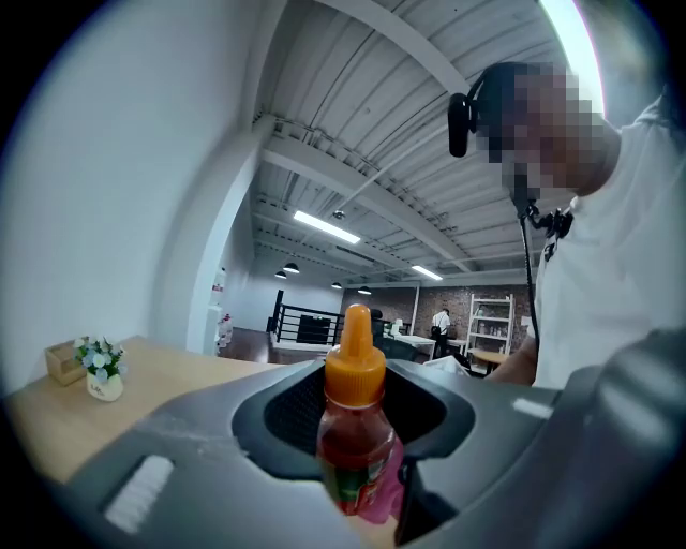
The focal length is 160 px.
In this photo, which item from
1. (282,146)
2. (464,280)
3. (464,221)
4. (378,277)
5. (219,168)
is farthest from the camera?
(378,277)

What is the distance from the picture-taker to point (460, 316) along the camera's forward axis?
391.8 cm

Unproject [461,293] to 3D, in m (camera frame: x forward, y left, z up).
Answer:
(4.110, -3.339, -0.481)

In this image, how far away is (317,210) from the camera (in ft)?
10.39

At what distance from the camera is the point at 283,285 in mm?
4586

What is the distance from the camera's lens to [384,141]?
1475mm

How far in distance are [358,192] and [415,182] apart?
33.37 inches

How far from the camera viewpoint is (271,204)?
123.06 inches

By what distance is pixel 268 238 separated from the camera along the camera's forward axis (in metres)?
4.38

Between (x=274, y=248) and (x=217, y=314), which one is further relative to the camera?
(x=274, y=248)

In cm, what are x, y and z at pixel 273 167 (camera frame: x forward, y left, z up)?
(209.4, 110.5, 167.3)

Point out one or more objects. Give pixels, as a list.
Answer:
- red sauce bottle (354,434)
- cloth (393,486)

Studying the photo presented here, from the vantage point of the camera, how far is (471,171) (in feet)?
4.81

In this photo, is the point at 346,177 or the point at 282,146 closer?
the point at 282,146

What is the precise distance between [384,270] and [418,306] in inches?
66.73

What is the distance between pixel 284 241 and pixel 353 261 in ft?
7.00

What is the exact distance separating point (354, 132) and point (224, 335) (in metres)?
3.63

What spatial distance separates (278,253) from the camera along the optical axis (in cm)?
465.1
